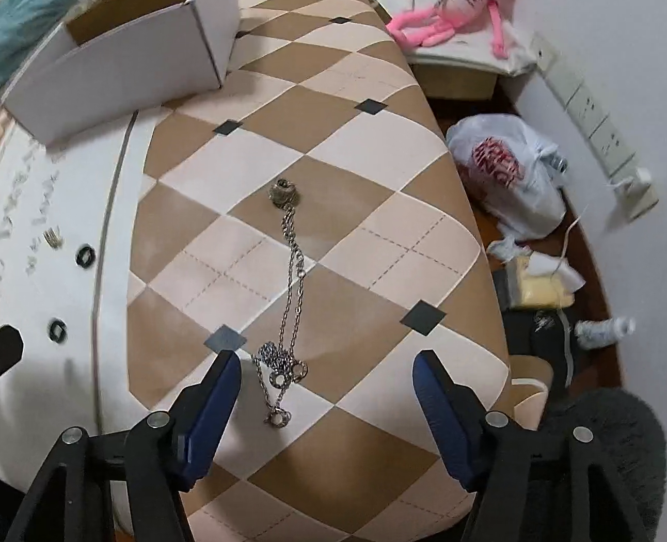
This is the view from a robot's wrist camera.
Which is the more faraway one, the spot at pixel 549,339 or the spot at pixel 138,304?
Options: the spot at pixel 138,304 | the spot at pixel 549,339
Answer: the spot at pixel 549,339
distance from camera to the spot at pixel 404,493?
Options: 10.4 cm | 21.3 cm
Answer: 10.4 cm
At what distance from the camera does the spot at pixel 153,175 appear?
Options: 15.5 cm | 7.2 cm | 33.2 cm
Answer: 15.5 cm
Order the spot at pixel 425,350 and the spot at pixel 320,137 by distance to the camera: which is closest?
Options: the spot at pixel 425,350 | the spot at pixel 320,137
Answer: the spot at pixel 425,350
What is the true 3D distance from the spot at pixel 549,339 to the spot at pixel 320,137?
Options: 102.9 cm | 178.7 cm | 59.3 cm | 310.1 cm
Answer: 59.3 cm
